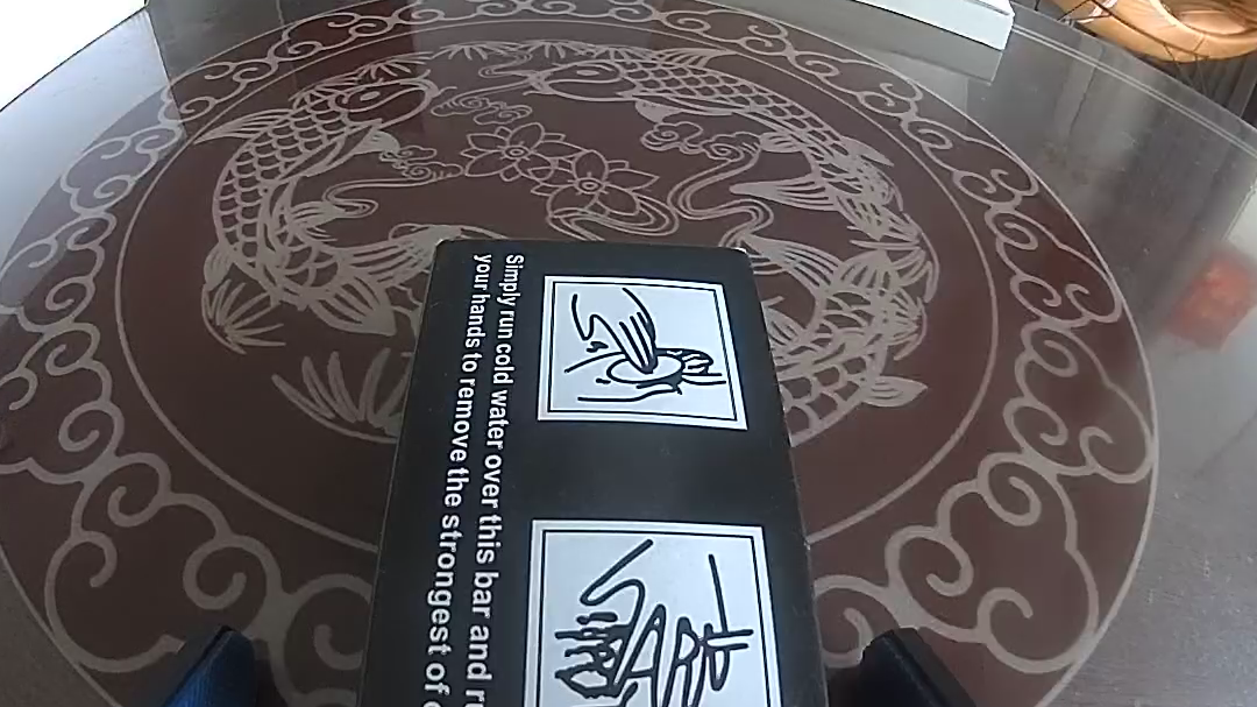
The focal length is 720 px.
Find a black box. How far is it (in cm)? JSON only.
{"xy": [575, 686], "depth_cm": 8.7}
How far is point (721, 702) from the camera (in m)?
0.09
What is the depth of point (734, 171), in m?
0.20
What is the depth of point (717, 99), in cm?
22.7
